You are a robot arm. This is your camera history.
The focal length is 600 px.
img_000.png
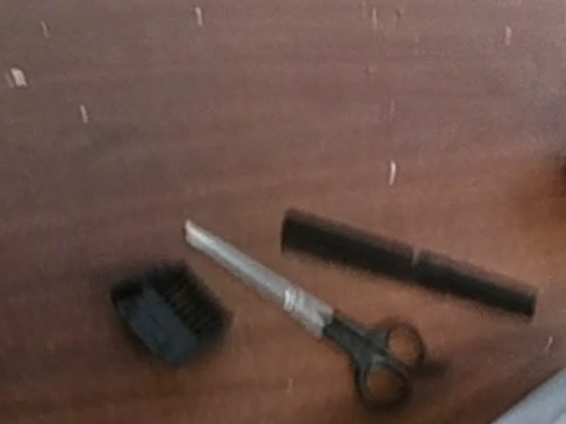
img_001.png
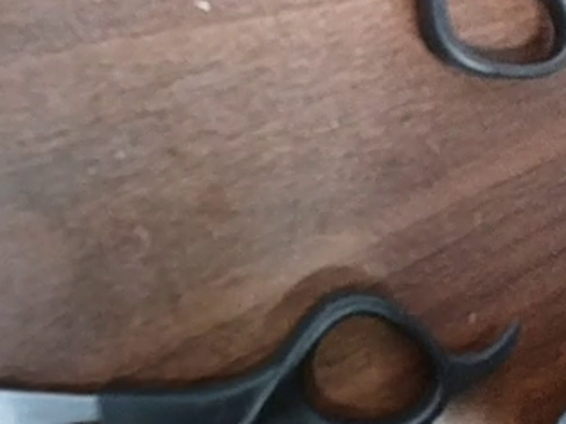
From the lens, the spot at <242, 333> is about ten centimetres away.
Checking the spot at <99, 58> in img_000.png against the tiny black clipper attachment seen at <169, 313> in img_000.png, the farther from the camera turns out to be the spot at <99, 58> in img_000.png.
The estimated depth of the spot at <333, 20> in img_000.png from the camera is forty-six centimetres.
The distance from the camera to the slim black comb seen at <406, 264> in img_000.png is thirty-six centimetres.
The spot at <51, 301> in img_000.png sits twenty-nine centimetres from the camera.
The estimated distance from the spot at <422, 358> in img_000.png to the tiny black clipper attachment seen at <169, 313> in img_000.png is fourteen centimetres.
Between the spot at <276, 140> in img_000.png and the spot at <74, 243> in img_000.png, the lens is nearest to the spot at <74, 243> in img_000.png.
